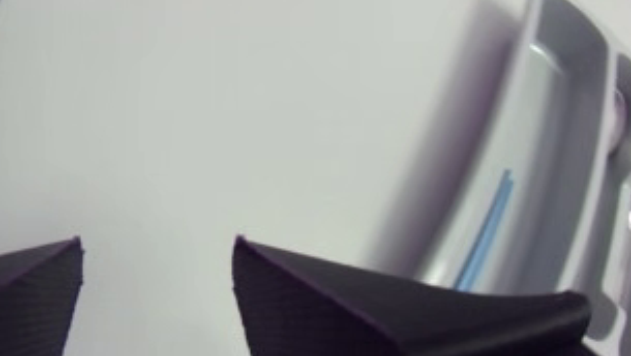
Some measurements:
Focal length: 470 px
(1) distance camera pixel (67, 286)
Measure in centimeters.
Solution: 10.7
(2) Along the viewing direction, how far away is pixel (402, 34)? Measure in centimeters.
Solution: 33.0
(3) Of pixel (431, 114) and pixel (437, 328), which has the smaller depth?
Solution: pixel (437, 328)
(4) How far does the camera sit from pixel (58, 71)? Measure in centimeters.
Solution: 25.0
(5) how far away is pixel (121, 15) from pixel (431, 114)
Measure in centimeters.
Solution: 21.8
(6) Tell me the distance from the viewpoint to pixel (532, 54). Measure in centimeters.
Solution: 36.3
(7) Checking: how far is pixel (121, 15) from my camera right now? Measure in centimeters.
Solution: 27.5
